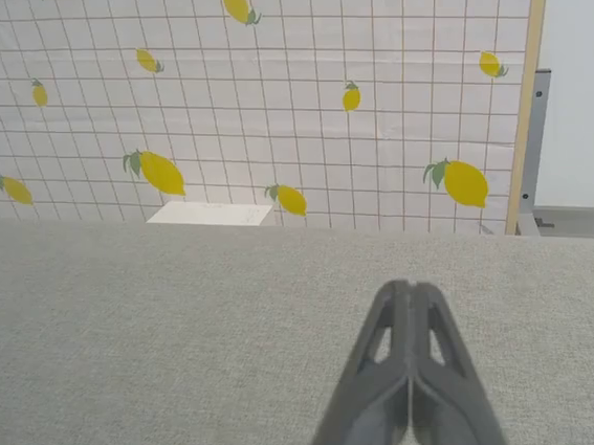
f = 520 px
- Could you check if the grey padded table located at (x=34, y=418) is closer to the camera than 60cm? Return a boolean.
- true
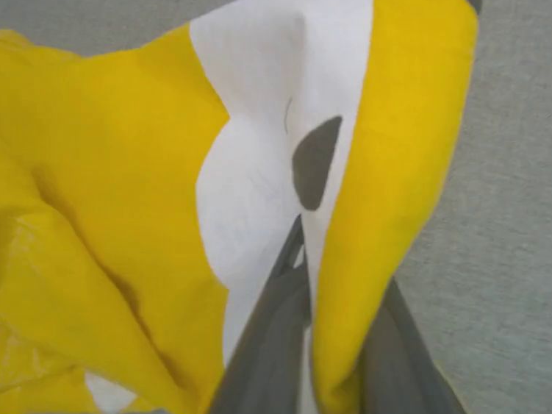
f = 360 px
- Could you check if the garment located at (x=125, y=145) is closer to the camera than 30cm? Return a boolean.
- true
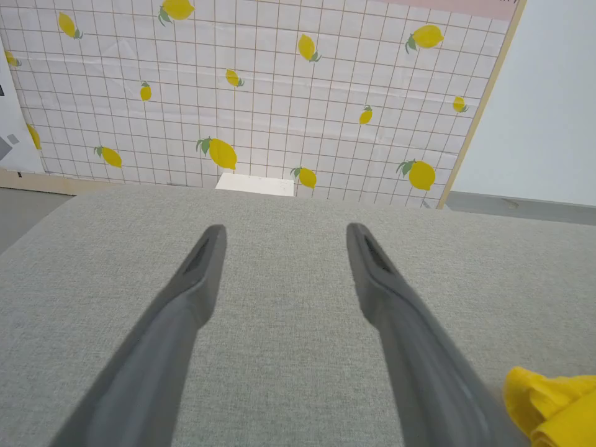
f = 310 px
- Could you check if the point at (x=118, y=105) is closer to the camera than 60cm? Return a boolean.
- false
